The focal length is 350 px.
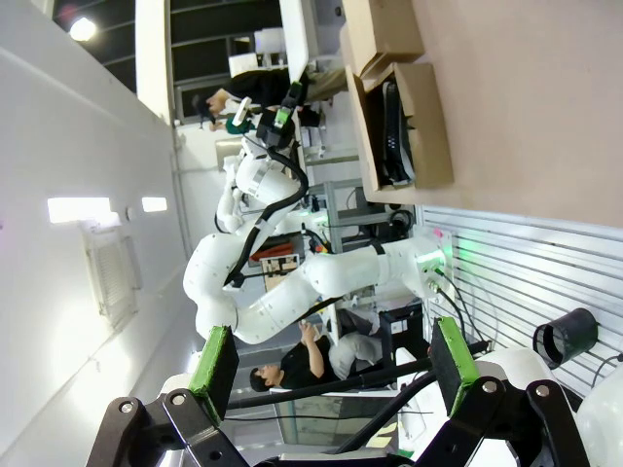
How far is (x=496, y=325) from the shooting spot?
0.77 meters

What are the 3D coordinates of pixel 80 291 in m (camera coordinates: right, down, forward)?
(-1.785, 0.389, 2.331)

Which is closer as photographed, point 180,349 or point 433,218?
point 433,218

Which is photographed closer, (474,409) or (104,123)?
(474,409)

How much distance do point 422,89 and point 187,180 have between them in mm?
5893

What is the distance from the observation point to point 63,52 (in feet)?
7.22

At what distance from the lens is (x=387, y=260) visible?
0.97 m

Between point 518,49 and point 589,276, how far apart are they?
387mm

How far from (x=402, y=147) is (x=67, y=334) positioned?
243.8 cm

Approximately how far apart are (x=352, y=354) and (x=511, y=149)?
97.34 inches

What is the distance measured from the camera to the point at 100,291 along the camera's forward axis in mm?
2643

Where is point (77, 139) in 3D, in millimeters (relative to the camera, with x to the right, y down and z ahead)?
(-2045, -886, 2555)

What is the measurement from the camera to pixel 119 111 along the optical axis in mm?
3593

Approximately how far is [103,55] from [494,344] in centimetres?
668.2

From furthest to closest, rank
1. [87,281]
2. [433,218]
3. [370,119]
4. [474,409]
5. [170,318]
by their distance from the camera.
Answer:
[170,318] > [87,281] > [433,218] > [370,119] > [474,409]

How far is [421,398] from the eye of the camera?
1032mm

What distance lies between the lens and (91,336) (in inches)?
92.36

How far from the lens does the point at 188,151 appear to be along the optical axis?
5.90 metres

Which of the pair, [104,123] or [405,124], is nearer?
[405,124]

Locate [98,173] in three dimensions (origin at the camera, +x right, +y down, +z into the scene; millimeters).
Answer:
(-2044, -647, 2963)

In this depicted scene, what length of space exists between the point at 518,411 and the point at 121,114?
14.856ft

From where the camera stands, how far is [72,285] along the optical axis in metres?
2.23

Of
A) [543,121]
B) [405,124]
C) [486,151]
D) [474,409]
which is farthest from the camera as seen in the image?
[405,124]
